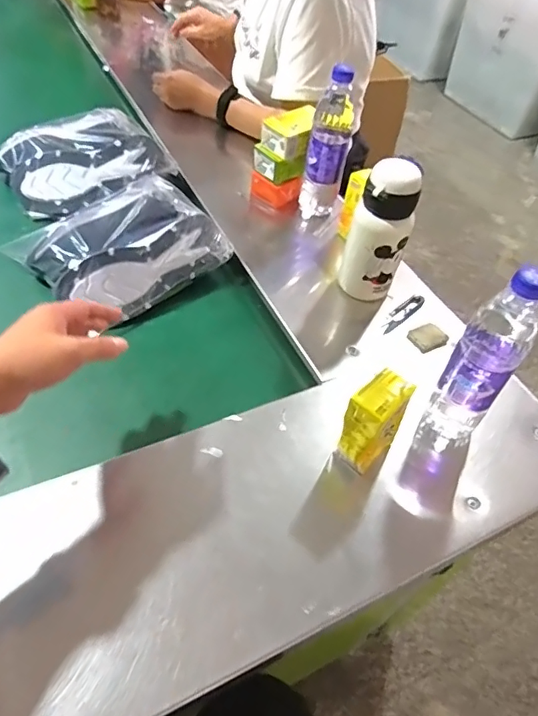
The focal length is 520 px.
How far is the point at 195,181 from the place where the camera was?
1.160 meters

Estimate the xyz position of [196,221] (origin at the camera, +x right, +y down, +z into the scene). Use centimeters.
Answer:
(-10.6, -20.1, 75.8)

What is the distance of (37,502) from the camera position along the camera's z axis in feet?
1.731

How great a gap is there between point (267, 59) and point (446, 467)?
839 mm

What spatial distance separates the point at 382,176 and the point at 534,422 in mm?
359

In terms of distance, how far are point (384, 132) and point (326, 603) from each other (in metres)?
1.548

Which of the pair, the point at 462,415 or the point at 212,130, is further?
the point at 212,130

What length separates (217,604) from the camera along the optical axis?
1.555ft

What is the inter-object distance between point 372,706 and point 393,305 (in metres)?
0.838

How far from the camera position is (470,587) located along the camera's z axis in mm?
1208

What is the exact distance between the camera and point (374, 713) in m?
1.046

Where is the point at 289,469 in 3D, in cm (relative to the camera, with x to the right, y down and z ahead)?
(2.3, 12.4, 57.8)

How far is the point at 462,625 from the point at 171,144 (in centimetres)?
124.1

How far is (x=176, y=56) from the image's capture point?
1.671 meters

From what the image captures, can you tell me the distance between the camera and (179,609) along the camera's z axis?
0.468 meters

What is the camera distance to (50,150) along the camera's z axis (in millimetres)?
862

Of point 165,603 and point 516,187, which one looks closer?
point 165,603

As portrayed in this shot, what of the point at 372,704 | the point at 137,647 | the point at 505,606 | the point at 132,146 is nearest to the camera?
the point at 137,647

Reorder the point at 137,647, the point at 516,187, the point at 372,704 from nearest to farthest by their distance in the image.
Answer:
1. the point at 137,647
2. the point at 372,704
3. the point at 516,187

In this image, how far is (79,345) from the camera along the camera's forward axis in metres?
0.434

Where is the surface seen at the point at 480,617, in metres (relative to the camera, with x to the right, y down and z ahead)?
(0.481, 0.590, 1.174)

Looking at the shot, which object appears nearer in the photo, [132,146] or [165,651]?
[165,651]

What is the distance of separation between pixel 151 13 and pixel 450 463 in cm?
175.5
